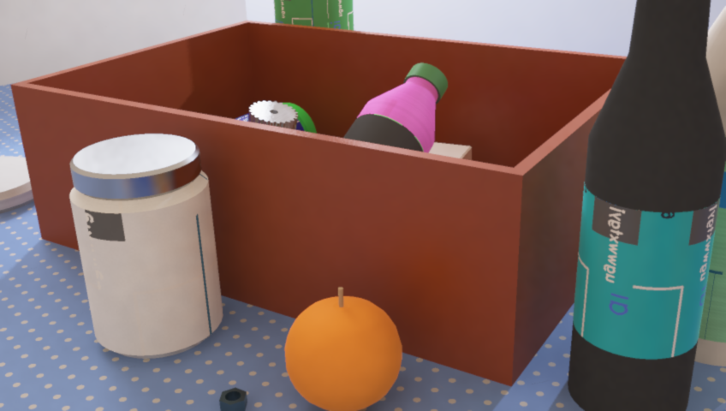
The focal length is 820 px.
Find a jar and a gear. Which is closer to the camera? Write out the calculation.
Jar: pixel (146, 244), depth ≈ 43.4 cm
Gear: pixel (273, 115), depth ≈ 65.3 cm
Comparison: 43.4 < 65.3
Answer: jar
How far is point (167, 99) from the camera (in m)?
0.70
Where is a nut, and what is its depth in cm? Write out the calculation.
Location: (233, 400)
Endpoints: (219, 399), (246, 399)
Apparent size = 246 - 219 = 27 px
Physical size ≈ 1.4 cm
Distance from the camera = focal length * physical size / apparent size = 820 * 1.4 / 27 = 42.5 cm
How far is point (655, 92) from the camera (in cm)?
34.6
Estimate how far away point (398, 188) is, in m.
0.43
